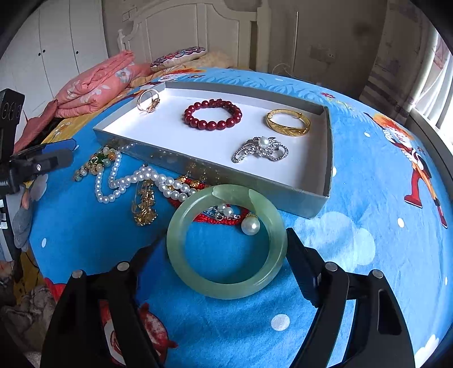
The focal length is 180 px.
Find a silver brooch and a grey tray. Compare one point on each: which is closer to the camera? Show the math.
Silver brooch: pixel (260, 150), depth ≈ 16.7 cm
Grey tray: pixel (323, 181), depth ≈ 12.5 cm
Depths: 12.5 < 16.7
Answer: grey tray
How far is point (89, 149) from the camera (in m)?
0.206
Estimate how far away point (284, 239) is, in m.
0.099
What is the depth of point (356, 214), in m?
0.128
